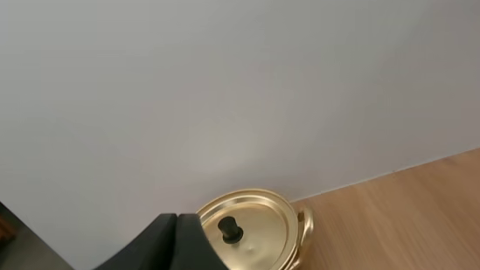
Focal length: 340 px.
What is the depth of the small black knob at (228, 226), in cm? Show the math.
Physical span ≈ 3.4 cm
Opposite edges: (224, 217), (236, 242)
Apparent span = sqrt((236 - 224)^2 + (242 - 217)^2) = 28 px
Distance from the camera = focal length * physical span / apparent span = 340 * 3.4 / 28 = 41.3 cm
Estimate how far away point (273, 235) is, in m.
0.411
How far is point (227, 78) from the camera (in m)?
0.431
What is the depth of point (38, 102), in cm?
45.1
